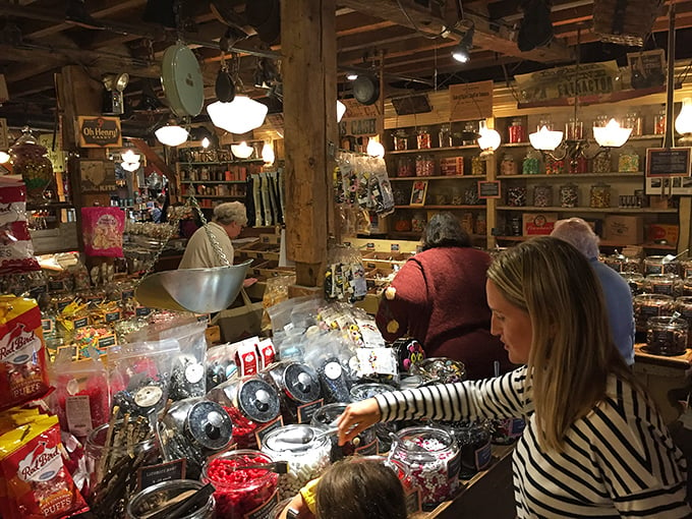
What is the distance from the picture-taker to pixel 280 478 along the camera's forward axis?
1.65 meters

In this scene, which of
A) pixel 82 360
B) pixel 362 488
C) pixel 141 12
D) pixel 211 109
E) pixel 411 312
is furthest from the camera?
pixel 141 12

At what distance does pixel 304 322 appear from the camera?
268 centimetres

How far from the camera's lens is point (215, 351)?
2232 mm

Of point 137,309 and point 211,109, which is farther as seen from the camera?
point 137,309

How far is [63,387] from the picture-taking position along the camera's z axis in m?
1.82

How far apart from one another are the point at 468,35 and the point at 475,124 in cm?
356

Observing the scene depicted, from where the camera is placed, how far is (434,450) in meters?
1.80

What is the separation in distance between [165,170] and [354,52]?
439 cm

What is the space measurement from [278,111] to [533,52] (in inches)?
137

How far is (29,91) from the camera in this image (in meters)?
8.01

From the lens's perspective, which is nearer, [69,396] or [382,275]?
[69,396]

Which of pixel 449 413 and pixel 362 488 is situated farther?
pixel 449 413

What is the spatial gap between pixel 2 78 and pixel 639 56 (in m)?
4.99

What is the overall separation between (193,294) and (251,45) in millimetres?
4042

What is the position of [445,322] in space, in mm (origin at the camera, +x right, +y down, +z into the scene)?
(455, 287, 2686)

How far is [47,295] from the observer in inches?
146

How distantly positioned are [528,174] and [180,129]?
408cm

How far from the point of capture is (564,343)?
3.84 ft

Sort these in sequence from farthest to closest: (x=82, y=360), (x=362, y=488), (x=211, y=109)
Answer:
(x=211, y=109), (x=82, y=360), (x=362, y=488)

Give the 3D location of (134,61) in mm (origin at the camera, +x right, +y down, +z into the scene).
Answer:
(-1893, -1774, 5246)

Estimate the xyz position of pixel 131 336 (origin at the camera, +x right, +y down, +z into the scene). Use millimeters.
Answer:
(-904, 324, 2469)

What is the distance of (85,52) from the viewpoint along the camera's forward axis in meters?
5.02
